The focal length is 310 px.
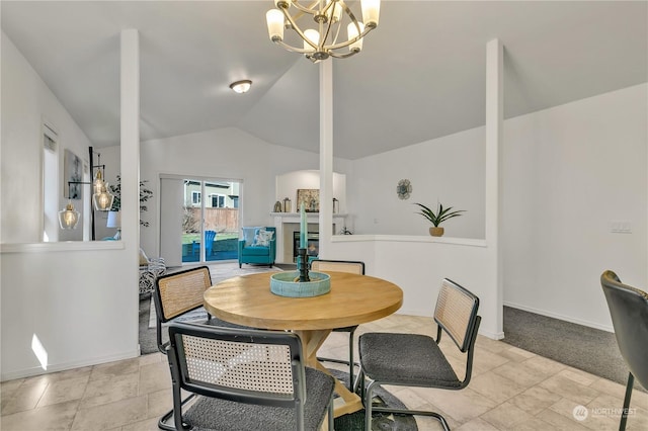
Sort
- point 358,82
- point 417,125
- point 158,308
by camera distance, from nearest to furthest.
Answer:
point 158,308, point 358,82, point 417,125

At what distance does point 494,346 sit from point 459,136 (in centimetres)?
319

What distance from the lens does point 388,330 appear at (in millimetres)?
2953

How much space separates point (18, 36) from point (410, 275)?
3.93m

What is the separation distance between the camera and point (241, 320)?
1.13 meters

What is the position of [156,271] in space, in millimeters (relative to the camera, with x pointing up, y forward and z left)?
(-737, 4055, 2198)

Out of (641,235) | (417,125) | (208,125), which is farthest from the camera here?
(208,125)

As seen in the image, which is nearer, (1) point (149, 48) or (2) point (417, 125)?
(1) point (149, 48)

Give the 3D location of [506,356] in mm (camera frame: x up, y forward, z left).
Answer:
(-1118, 2445, -1446)

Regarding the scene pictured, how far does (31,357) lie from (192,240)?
490cm

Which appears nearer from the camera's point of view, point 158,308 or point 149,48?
point 158,308

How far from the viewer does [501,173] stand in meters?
2.89

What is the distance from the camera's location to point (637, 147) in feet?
9.50

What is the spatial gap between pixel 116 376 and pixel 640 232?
4.53 metres

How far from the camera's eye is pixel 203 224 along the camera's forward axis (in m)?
6.94

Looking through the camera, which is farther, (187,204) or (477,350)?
(187,204)

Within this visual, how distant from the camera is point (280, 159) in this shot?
725cm

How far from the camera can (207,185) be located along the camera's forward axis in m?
7.01

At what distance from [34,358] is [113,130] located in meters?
3.74

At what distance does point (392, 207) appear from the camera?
237 inches

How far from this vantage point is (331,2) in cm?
177

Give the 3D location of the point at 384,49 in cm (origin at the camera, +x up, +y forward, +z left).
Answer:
(178, 330, -64)

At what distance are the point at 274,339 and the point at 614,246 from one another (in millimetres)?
3713
